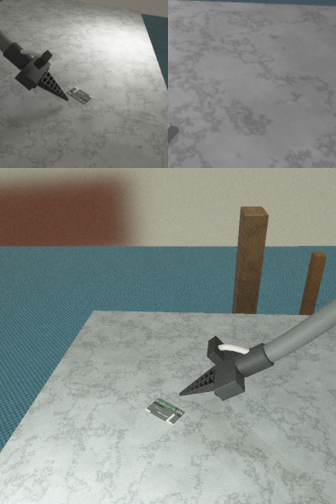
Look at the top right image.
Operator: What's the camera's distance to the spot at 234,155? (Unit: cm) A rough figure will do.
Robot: 17 centimeters
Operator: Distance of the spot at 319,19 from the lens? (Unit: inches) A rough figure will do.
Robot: 18 inches
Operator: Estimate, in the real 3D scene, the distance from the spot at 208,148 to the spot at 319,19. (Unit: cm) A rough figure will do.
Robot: 35 centimeters
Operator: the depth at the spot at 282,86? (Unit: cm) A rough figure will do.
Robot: 26 centimeters
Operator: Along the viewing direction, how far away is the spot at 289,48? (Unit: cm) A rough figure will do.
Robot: 34 centimeters
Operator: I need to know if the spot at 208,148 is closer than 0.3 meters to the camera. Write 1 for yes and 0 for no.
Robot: 1
